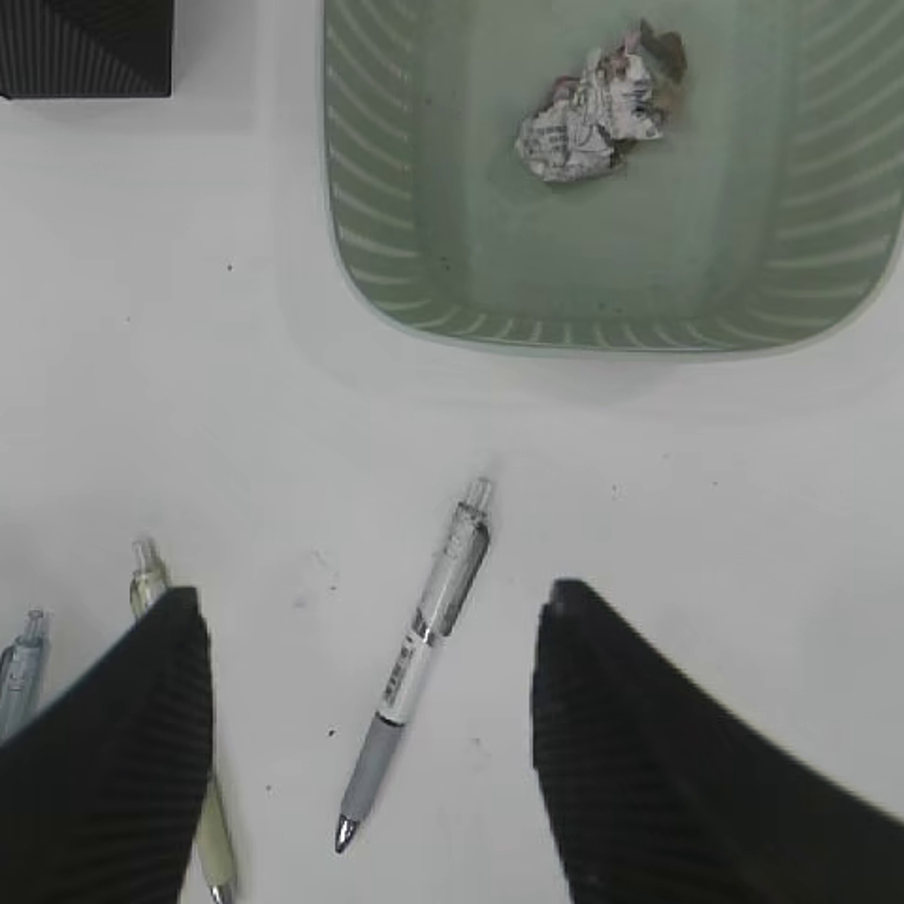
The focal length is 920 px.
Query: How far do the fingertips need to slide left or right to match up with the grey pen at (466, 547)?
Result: Right: 0.039 m
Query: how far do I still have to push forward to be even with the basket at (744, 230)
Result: 0.208 m
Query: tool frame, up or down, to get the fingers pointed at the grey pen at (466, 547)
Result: Down
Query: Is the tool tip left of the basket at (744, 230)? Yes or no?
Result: Yes
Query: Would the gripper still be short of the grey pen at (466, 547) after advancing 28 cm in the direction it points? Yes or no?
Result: No
